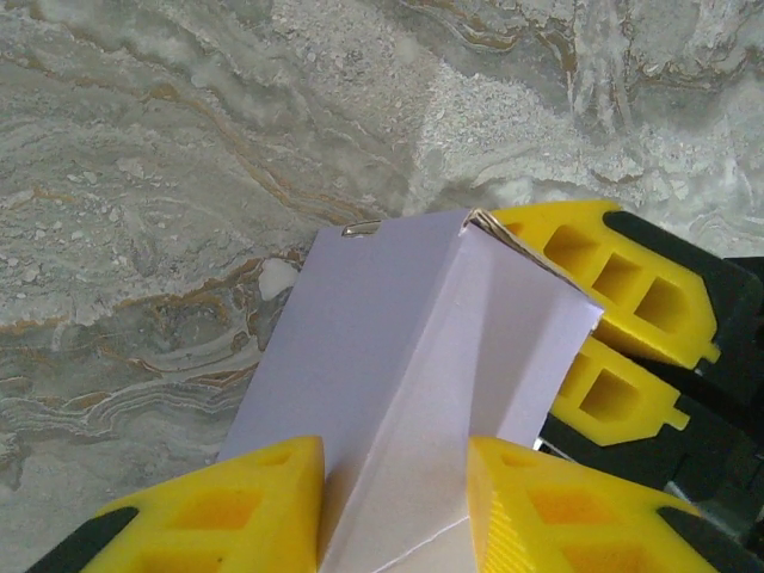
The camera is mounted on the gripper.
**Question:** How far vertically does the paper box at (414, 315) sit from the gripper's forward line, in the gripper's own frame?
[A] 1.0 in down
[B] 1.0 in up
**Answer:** [B]

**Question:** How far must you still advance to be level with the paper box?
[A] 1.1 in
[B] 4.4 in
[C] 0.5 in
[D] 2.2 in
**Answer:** [C]

